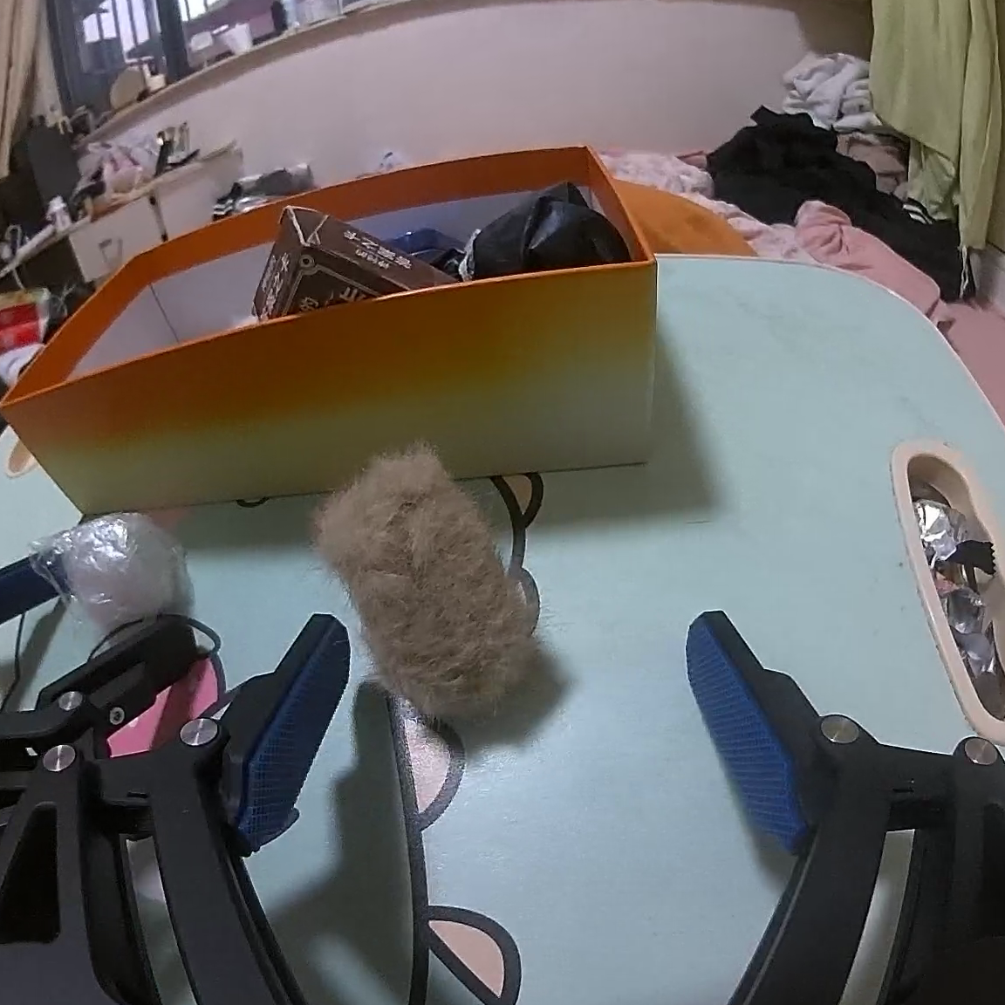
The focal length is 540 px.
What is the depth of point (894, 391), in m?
0.173
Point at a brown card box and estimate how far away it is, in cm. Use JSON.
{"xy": [321, 262], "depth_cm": 11.4}
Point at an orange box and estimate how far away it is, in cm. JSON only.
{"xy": [160, 399], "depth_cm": 13.9}
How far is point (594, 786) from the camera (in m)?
0.103
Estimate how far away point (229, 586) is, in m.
0.154
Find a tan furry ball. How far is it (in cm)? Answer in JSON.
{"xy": [447, 619], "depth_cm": 10.3}
